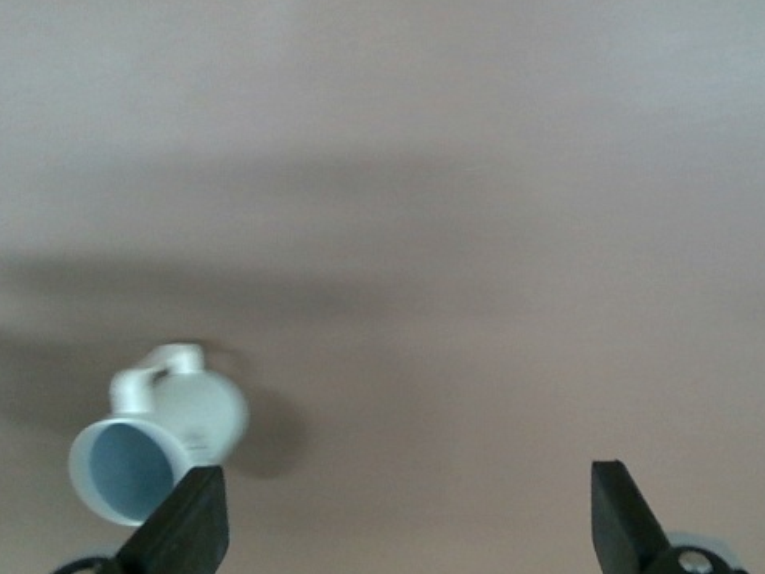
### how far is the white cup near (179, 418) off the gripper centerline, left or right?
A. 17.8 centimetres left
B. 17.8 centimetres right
A. 17.8 centimetres left

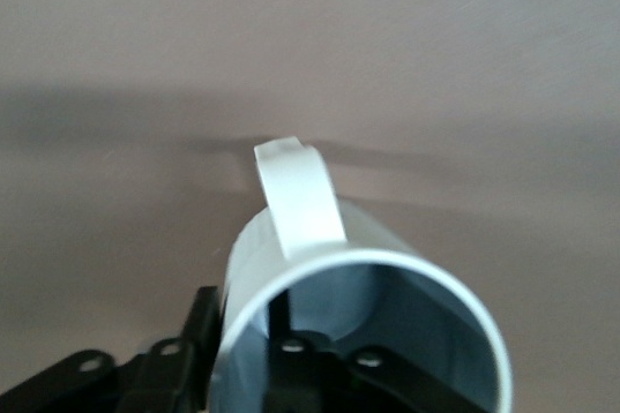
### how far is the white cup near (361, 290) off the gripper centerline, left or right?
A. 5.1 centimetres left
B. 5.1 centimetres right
B. 5.1 centimetres right

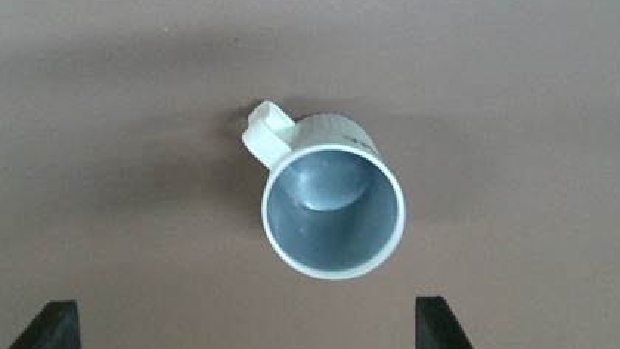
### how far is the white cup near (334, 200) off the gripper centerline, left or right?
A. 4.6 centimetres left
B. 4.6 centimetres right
B. 4.6 centimetres right

